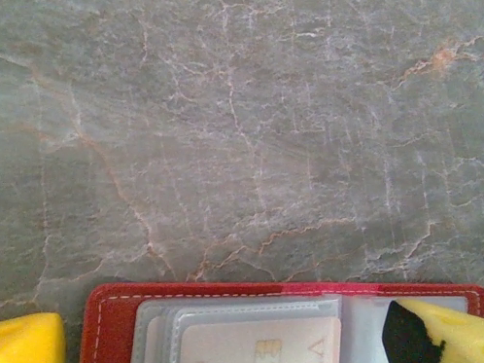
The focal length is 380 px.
- the VIP card at pixel 253,362 depth value: 0.105 m.
- Up or down in image to aim the gripper at the VIP card at pixel 253,362: Down.
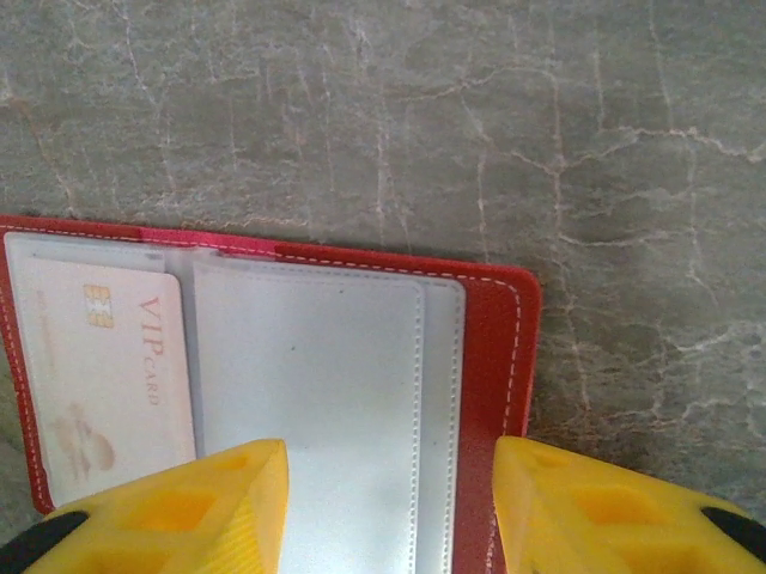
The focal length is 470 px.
- the floppy red wallet at pixel 491,346 depth value: 0.099 m.
- Up or down in image to aim the gripper at the floppy red wallet at pixel 491,346: Up.
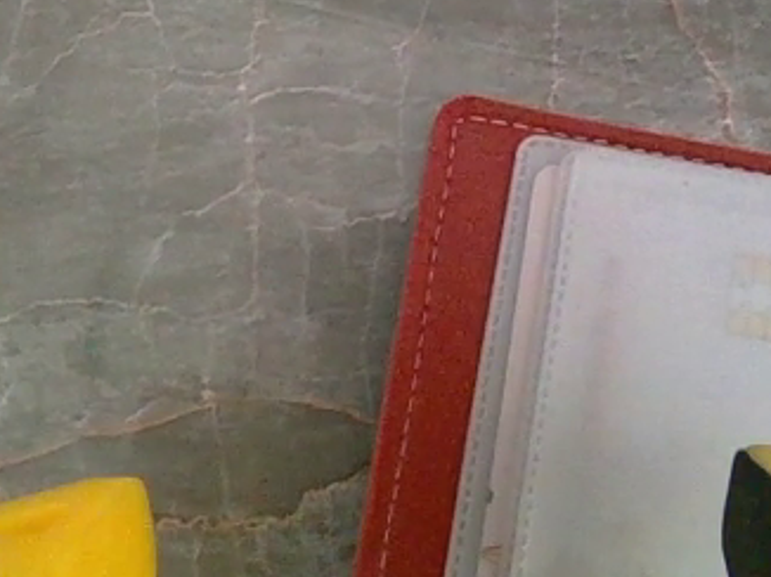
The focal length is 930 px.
- the red wallet at pixel 417,386 depth value: 0.129 m.
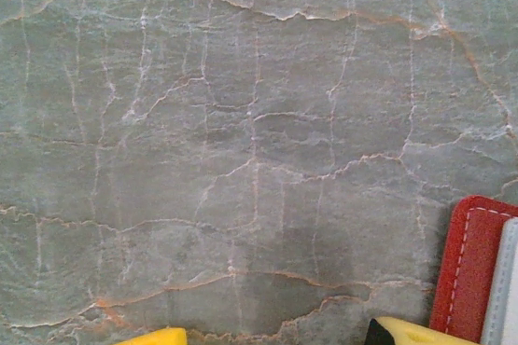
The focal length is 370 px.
- the wallet at pixel 459,268 depth value: 0.094 m.
